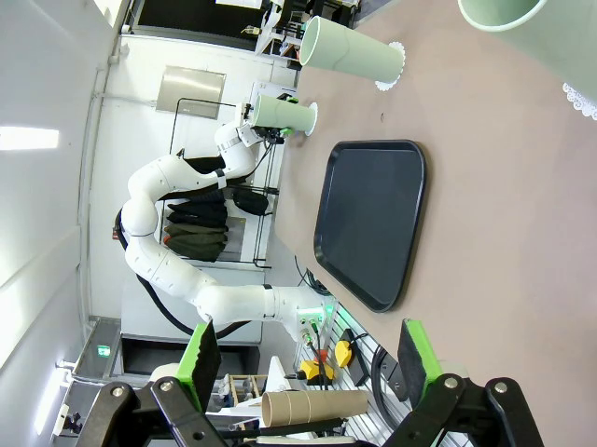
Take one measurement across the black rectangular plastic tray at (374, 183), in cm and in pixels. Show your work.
Actual size ≈ 26.4 cm
Edges: (353, 294), (383, 141)
Size in pixels = √((383 - 353)² + (294 - 141)²) = 156 px
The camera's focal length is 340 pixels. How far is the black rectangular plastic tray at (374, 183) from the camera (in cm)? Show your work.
Distance from the camera = focal length · actual size / size in pixels = 340 · 26.4 / 156 = 57.5 cm
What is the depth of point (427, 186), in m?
0.434
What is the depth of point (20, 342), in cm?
226.3
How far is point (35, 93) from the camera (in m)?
2.070
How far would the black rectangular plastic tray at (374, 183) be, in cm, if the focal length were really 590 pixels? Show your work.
Distance from the camera = focal length · actual size / size in pixels = 590 · 26.4 / 156 = 99.8 cm
